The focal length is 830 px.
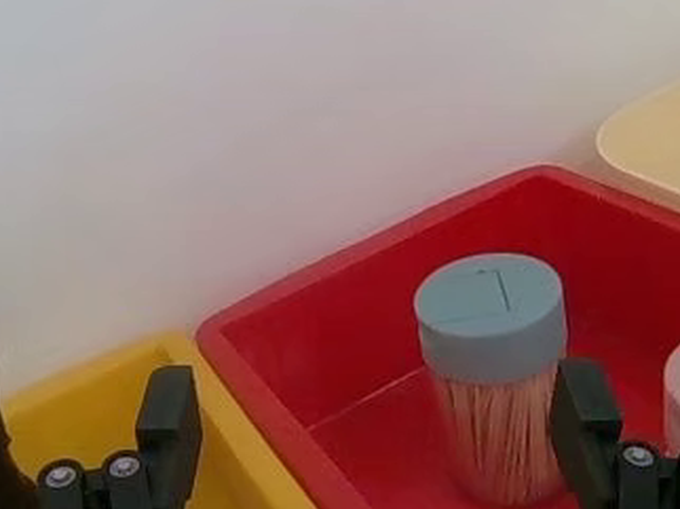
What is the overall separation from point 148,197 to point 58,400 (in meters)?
0.085

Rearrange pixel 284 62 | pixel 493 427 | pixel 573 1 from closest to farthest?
1. pixel 493 427
2. pixel 284 62
3. pixel 573 1

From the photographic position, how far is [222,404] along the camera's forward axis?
29.1 centimetres

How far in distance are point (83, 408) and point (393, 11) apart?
0.206 m

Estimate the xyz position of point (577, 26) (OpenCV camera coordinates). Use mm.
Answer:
(115, -110, 408)

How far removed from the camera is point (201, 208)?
33.4 cm

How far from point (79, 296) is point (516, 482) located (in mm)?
178

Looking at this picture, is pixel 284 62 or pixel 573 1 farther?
pixel 573 1

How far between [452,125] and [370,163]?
4.6 centimetres

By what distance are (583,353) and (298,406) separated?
0.433 feet

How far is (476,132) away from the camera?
1.296ft

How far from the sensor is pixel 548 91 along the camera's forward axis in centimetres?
41.0

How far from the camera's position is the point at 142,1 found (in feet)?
0.998

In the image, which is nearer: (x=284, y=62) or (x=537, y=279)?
(x=537, y=279)

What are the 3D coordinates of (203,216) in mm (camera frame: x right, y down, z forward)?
(-54, -15, 335)

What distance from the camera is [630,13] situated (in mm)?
423

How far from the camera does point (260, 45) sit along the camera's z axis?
13.04 inches

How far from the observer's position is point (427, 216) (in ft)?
1.257

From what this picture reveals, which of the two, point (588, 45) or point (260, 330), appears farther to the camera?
point (588, 45)

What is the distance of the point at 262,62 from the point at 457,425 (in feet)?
0.523

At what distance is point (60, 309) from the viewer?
313 millimetres

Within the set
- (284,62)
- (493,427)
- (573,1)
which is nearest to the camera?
(493,427)

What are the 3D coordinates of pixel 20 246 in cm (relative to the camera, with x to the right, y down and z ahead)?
(-11.5, -0.3, 30.0)
